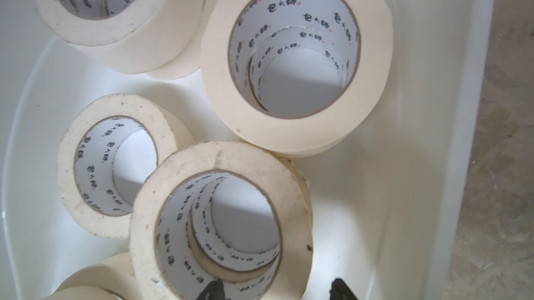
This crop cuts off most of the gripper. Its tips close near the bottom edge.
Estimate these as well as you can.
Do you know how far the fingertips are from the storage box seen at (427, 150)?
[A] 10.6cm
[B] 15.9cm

A

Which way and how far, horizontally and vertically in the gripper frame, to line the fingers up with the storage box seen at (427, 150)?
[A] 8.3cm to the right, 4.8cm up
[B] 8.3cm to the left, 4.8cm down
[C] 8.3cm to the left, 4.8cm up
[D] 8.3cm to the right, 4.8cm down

A

